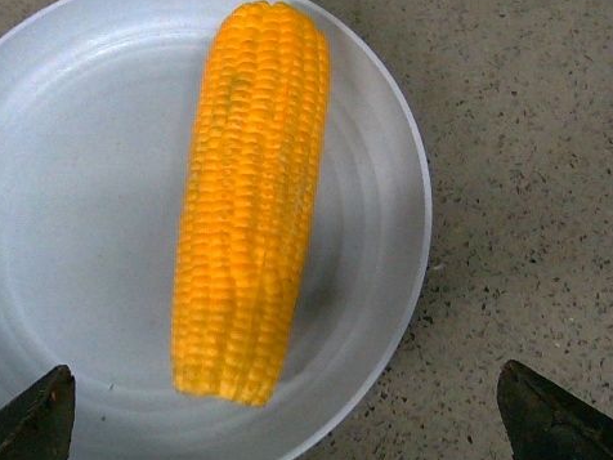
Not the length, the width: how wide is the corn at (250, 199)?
The width across the corn at (250, 199) works out to 4.6 cm.
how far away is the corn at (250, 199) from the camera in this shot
The depth at the corn at (250, 199) is 17.5 cm.
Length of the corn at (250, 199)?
The real-world length of the corn at (250, 199) comes to approximately 14.6 cm.
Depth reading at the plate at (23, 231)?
In camera coordinates, the plate at (23, 231) has a depth of 23.5 cm.
